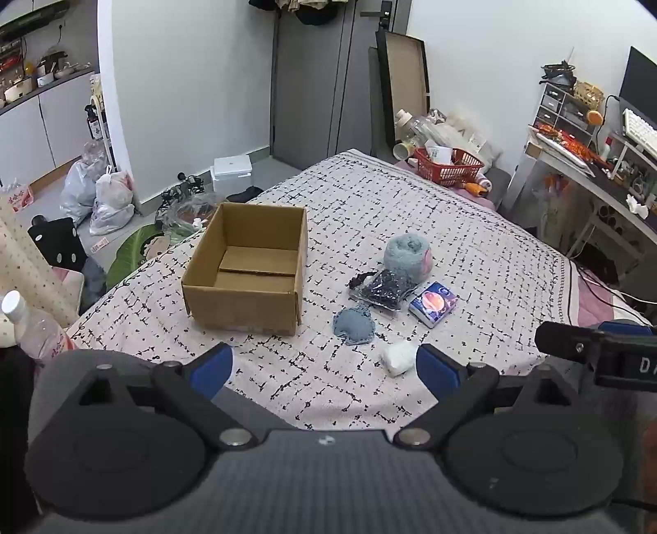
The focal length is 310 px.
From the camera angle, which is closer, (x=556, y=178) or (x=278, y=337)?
(x=278, y=337)

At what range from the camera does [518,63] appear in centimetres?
74.2

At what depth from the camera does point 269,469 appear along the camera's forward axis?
49 millimetres

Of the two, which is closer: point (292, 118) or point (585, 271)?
point (585, 271)

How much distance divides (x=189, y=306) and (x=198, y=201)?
96.7 centimetres

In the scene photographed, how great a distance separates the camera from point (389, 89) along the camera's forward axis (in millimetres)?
839

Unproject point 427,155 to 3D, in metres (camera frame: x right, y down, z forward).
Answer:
(0.313, -0.366, 0.856)

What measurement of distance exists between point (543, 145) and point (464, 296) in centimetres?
50.4

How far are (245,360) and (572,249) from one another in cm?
112.1

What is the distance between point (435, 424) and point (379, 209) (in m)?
0.638

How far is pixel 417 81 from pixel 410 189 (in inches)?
24.32

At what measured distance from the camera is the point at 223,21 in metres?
1.015

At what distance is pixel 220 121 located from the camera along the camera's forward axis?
139.0 centimetres

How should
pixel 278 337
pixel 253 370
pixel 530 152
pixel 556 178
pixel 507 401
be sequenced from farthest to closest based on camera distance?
1. pixel 556 178
2. pixel 530 152
3. pixel 278 337
4. pixel 253 370
5. pixel 507 401

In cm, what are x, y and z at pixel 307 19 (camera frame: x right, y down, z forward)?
(-8.3, -117.0, 104.7)

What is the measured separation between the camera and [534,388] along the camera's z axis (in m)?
0.070

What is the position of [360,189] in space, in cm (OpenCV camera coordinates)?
(8.4, -20.2, 71.6)

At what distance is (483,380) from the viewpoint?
82mm

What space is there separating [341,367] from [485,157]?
103.8cm

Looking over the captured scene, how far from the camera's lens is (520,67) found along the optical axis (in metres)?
0.747

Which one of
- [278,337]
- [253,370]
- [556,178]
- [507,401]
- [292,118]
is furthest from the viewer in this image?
[292,118]

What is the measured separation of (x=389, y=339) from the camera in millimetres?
430

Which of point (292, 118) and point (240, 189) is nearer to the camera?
point (240, 189)
